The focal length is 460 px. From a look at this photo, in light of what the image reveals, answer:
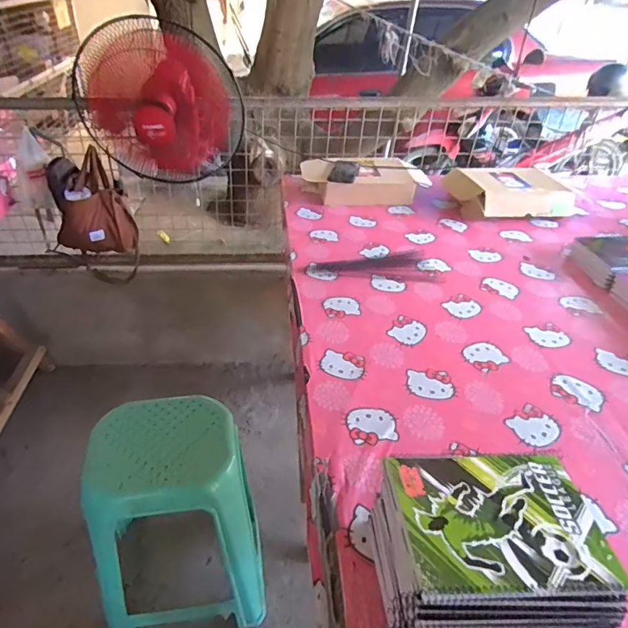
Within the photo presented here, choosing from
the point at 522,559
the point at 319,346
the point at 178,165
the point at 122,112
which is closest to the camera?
the point at 522,559

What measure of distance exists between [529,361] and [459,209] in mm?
656

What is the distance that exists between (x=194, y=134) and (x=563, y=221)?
1150 mm

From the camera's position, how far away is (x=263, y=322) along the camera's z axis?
2.03 meters

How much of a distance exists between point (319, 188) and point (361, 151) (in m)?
0.24

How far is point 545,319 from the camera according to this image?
1.01 metres

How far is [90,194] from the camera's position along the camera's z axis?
1.49m

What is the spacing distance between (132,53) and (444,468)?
1.23 m

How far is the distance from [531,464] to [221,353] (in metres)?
1.64

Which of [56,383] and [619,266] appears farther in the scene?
[56,383]

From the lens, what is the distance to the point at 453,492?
1.682ft

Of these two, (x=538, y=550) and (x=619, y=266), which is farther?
(x=619, y=266)

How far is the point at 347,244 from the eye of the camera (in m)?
1.22

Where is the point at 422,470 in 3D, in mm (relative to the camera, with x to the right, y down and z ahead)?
(119, 176, 532)

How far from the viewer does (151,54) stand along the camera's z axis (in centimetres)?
123.5

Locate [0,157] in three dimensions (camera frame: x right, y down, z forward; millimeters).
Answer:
(-1084, -543, 1504)

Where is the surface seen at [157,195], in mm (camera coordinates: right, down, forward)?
(-582, -438, 1666)

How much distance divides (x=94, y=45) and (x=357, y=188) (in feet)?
2.52

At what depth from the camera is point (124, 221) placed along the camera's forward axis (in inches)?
60.35

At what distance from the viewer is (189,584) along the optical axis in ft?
4.30

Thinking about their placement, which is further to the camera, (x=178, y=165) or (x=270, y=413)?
(x=270, y=413)

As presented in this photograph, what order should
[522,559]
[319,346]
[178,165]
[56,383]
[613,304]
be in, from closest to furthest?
1. [522,559]
2. [319,346]
3. [613,304]
4. [178,165]
5. [56,383]

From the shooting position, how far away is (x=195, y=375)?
2014 millimetres
